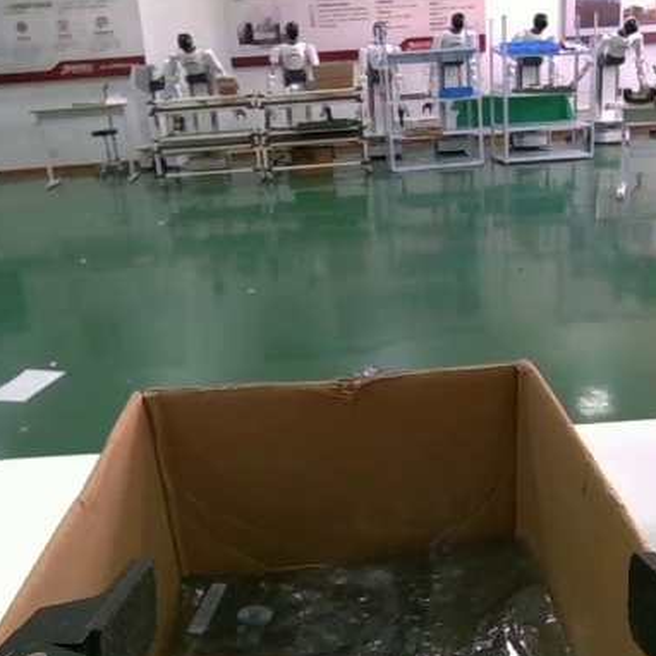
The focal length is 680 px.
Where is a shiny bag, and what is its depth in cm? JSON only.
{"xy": [392, 631], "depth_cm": 38.2}
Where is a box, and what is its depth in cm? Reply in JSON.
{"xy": [342, 459], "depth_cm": 42.6}
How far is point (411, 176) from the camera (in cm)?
613.3
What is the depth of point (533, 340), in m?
2.675
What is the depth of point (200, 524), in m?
0.433
